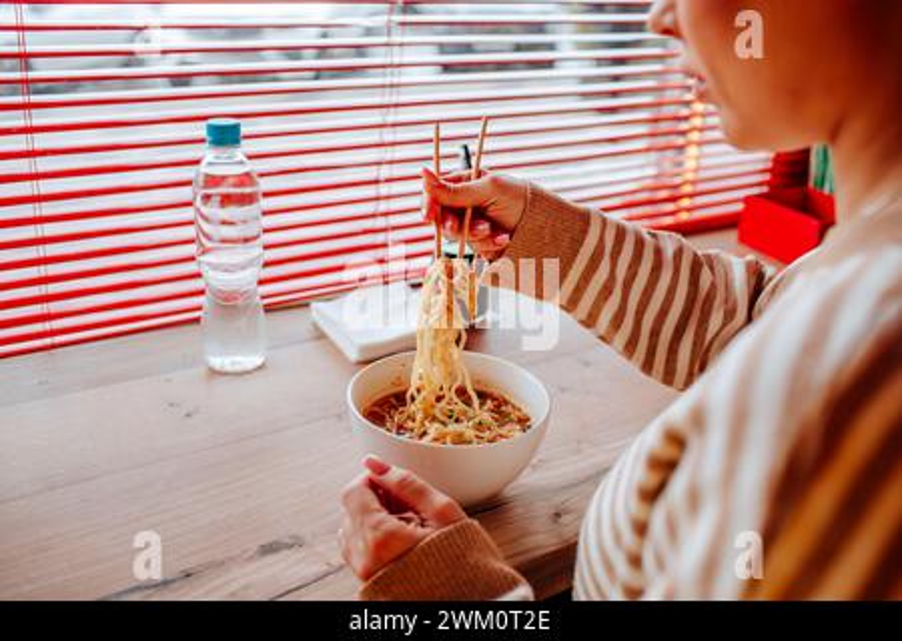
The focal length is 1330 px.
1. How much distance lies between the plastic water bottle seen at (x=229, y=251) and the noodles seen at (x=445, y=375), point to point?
28cm or so.
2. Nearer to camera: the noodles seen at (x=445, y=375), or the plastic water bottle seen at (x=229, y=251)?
Looks like the noodles.
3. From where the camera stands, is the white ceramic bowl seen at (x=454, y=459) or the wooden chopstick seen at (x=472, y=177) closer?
The white ceramic bowl is nearer the lens.
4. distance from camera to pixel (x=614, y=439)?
Around 110cm.
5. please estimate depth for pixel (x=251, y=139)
Around 127cm.
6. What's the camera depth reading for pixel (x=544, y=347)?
I'd say 127cm.
